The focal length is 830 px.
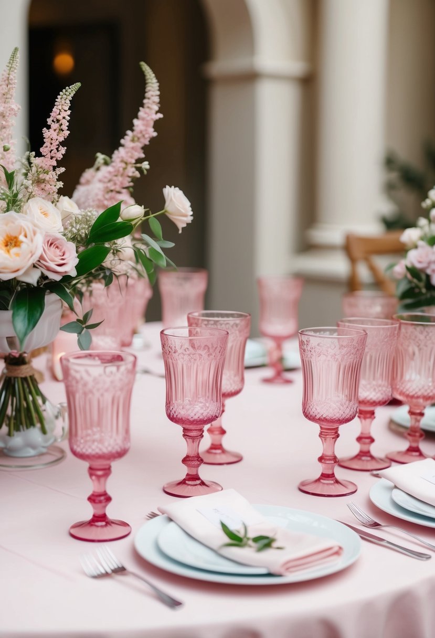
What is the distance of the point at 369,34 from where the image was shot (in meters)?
4.48

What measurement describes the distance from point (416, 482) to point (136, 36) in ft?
17.4

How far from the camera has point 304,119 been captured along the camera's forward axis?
193 inches

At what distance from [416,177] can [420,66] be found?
1.02 metres

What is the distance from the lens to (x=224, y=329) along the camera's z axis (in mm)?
1396

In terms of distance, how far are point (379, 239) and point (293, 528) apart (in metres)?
2.36

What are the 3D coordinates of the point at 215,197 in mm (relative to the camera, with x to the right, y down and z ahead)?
(-9, -720, 4930)

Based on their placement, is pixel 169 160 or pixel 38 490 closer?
pixel 38 490

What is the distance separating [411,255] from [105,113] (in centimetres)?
458

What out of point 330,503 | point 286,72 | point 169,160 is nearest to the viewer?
point 330,503

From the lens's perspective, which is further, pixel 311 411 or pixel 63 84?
pixel 63 84

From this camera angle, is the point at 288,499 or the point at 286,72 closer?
the point at 288,499

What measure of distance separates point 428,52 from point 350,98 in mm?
1452

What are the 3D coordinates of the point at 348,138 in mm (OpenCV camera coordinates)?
(721, -993, 4570)

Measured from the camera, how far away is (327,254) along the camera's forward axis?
472 cm

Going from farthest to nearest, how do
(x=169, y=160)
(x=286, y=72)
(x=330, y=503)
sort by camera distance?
(x=169, y=160) → (x=286, y=72) → (x=330, y=503)

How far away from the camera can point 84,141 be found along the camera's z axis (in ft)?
19.6

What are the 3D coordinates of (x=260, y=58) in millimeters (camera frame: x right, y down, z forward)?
(233, -1425, 4551)

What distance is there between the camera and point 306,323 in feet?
15.7

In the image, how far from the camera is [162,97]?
583 centimetres

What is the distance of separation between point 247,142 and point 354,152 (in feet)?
1.98

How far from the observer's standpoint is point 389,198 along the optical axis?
5.13m

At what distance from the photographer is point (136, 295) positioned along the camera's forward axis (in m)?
1.99
